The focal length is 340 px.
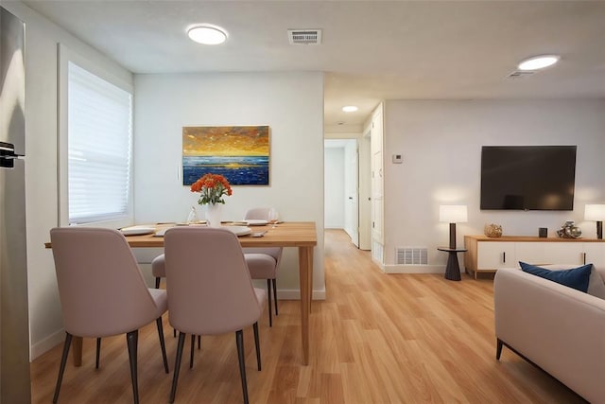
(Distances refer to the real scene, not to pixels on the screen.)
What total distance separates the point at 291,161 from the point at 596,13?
257 cm

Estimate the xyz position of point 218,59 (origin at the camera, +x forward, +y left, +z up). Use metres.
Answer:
(3.10, 0.77, 1.31)

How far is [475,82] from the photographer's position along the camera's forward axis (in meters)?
3.77

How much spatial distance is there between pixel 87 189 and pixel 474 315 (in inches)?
137

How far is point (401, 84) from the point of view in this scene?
3830 millimetres

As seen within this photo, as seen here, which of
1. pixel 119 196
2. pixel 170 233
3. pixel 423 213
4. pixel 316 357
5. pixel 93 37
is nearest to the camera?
pixel 170 233

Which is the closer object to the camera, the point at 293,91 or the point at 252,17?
the point at 252,17

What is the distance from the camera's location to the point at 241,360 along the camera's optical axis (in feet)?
5.37

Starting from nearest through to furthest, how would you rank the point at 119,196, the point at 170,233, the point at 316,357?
1. the point at 170,233
2. the point at 316,357
3. the point at 119,196

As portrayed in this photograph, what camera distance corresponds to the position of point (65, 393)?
1769mm

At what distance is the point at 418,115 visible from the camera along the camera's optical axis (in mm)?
4539

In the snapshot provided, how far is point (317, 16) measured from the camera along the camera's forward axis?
235cm

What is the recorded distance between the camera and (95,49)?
2.90 meters

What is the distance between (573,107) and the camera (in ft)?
14.8

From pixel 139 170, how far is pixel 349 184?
5.69 m

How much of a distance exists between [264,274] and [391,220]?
2.47m

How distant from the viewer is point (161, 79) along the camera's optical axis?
3498mm

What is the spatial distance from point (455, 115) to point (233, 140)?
9.81ft

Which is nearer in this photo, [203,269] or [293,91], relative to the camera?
[203,269]

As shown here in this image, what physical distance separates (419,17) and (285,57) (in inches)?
46.7

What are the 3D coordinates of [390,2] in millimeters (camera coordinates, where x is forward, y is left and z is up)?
(2176, -570, 1286)

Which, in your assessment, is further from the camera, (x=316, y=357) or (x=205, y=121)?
(x=205, y=121)

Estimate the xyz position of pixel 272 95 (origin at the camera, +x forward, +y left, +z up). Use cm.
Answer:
(345, 30, 109)
